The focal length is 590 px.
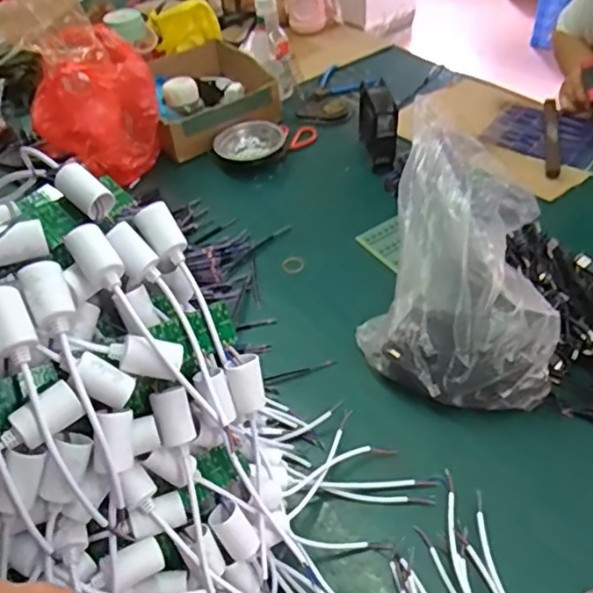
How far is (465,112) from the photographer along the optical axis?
113.7 centimetres

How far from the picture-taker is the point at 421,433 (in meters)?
0.692

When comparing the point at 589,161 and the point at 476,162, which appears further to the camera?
the point at 589,161

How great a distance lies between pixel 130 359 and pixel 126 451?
0.066 meters

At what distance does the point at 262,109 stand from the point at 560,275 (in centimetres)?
65.8

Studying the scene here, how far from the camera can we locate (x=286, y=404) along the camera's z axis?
72.4 centimetres

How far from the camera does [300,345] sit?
78.2cm

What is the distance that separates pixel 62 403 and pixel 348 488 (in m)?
0.342

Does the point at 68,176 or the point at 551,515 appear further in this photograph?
the point at 551,515

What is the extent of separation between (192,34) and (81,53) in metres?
0.357

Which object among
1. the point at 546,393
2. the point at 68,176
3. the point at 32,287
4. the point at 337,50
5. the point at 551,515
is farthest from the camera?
the point at 337,50

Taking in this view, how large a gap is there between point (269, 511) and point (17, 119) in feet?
3.502

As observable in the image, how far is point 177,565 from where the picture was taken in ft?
1.646

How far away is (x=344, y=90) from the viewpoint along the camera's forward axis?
129.1 cm

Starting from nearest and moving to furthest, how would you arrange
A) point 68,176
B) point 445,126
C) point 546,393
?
point 68,176 < point 546,393 < point 445,126

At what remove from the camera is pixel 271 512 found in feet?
1.758

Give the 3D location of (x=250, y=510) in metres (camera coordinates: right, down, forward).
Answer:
(-0.040, 0.188, 0.517)

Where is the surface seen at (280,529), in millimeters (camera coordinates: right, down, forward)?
(-14, 211, 535)

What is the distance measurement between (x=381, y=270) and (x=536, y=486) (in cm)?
36.2

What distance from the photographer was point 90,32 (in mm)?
1024

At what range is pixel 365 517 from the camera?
617 millimetres

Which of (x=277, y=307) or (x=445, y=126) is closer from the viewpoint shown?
(x=445, y=126)

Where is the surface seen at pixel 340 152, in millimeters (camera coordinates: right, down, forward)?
(82, -269, 1116)
